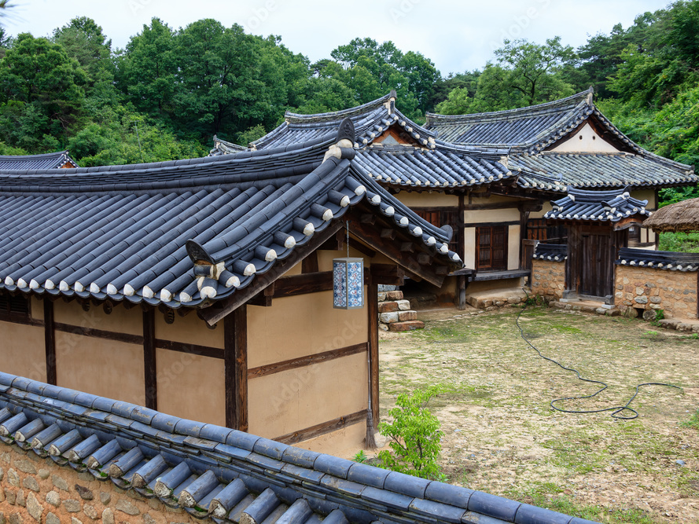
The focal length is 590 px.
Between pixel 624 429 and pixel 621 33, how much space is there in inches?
1961

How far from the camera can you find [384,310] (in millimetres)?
16290

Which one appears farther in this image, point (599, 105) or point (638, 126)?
point (599, 105)

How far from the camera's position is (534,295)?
1924cm

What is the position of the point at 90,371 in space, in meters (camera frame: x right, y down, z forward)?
(-3.33, 1.42, 7.61)

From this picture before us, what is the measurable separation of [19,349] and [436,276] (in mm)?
6106

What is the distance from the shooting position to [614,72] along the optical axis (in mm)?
48092

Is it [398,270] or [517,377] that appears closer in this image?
[398,270]

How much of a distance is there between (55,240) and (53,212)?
1.37m

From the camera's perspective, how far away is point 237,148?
25740mm

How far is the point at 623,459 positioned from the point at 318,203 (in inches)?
210

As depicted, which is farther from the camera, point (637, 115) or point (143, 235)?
point (637, 115)

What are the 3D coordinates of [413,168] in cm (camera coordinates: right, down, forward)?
(185, -271, 1711)

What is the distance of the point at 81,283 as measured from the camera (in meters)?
6.05

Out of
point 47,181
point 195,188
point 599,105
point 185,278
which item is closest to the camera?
point 185,278

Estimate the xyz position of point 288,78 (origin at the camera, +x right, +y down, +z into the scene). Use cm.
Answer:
(-543, -1652, 5304)

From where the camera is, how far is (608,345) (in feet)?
45.5

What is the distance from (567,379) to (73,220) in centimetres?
908

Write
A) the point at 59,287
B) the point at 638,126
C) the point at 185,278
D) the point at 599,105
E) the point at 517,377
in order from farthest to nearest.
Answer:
the point at 599,105 → the point at 638,126 → the point at 517,377 → the point at 59,287 → the point at 185,278

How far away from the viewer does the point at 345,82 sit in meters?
55.0

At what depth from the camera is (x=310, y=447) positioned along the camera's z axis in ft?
22.9

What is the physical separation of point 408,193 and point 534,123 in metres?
10.6

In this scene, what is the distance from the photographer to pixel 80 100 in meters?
37.6
